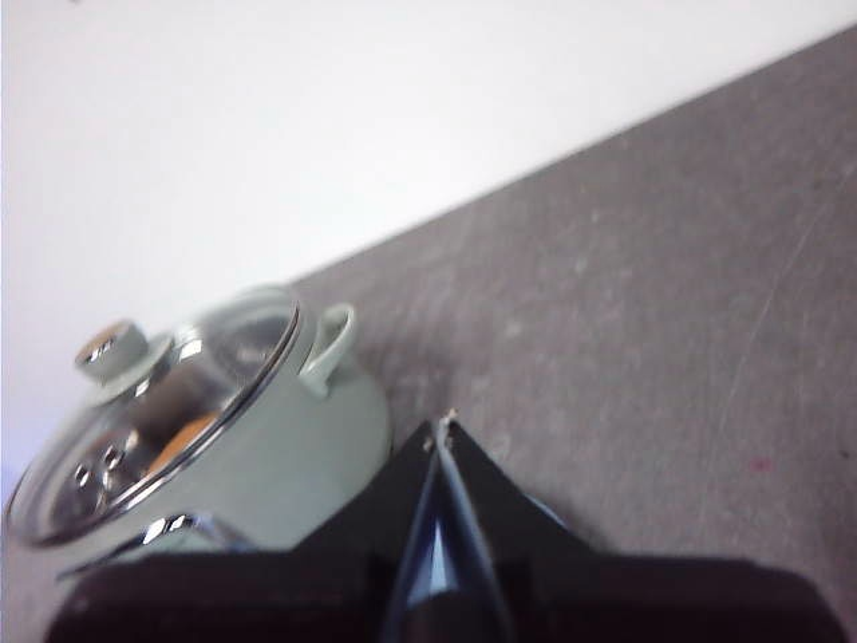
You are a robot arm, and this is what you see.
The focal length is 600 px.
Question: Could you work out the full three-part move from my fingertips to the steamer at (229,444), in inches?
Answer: Roughly 4.7 inches left, 4.6 inches down and 7.1 inches forward.

